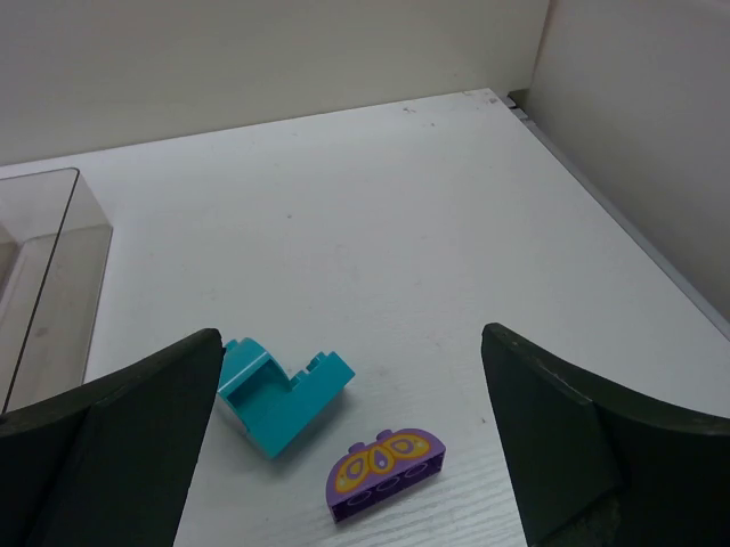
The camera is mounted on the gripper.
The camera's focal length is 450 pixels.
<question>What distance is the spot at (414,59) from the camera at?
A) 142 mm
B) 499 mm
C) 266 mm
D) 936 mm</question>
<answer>B)</answer>
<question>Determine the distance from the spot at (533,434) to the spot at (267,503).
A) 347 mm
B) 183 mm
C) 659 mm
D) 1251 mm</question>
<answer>B)</answer>
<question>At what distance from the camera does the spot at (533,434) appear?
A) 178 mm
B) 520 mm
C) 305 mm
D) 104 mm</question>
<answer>D)</answer>
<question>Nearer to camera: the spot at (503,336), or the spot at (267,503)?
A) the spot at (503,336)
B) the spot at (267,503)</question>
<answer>A)</answer>
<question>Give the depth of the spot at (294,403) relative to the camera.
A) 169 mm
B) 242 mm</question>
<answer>B)</answer>
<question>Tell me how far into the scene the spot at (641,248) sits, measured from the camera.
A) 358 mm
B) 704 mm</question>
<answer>A)</answer>
